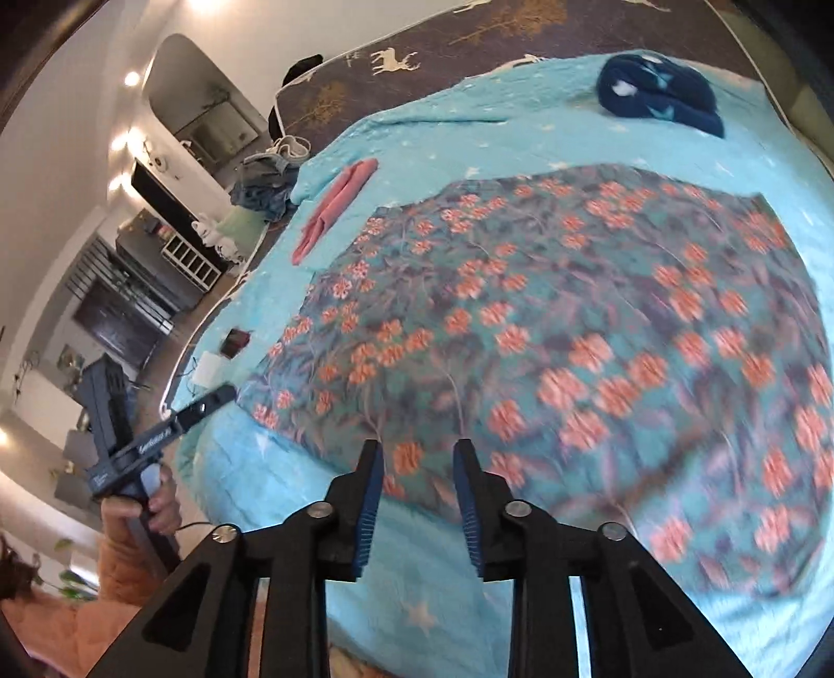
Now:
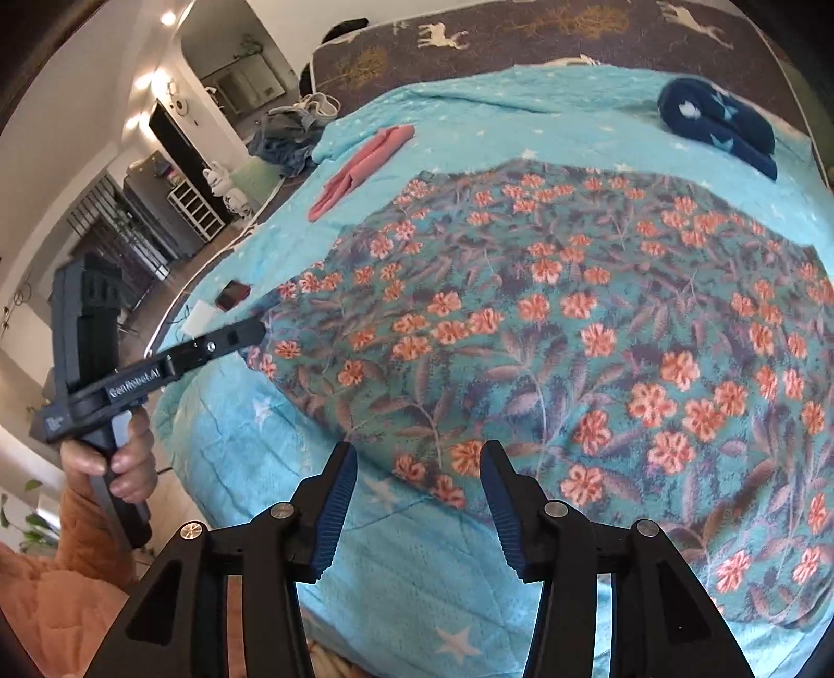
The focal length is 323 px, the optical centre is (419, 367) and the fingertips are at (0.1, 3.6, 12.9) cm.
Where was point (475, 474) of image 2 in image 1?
[411, 471]
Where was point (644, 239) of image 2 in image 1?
[568, 234]
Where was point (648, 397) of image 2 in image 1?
[558, 383]
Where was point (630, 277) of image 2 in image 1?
[544, 278]
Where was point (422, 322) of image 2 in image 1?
[372, 350]
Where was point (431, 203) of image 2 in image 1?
[383, 239]
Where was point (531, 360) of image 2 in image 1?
[452, 367]
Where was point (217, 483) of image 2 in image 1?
[232, 506]
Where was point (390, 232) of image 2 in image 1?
[348, 273]
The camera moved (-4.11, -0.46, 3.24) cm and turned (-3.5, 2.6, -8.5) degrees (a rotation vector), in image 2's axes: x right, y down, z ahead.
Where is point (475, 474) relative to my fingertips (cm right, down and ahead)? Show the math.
In image 1: (411, 471)
Lens distortion: small
Corrected for the turn = (411, 471) rotated by (3.5, -2.6, 8.5) degrees = (383, 447)
Disparity in x = 383 - 475 = -92 px
Pixels from centre = 383 - 419 = -36 px
Depth = (focal length * move right - pixels from centre * move ahead) / disparity = (323 * (-4.11) - (-36) * 3.24) / (-92) = (-1327.53 - (-116.64)) / (-92) = -1210.89 / (-92) = 13.2 cm
Right of the camera ≈ 2.4 cm
Down from the camera ≈ 4.6 cm
Offset = (right, down, depth) - fingertips = (2.4, 4.6, 13.2) - (0.1, 3.6, 12.9) = (2.3, 1.0, 0.3) cm
Would closing now pinch that exact spot? maybe
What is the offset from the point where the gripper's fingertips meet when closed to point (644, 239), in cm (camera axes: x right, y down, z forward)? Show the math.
In image 1: (568, 234)
Lens distortion: too large to triangulate
Depth ≈ 16.3 cm
Right of the camera ≈ 14.9 cm
Down from the camera ≈ -8.5 cm
Offset = (right, down, depth) - fingertips = (14.9, -8.5, 16.3) - (0.1, 3.6, 12.9) = (14.8, -12.1, 3.4) cm
Would closing now pinch that exact spot? no
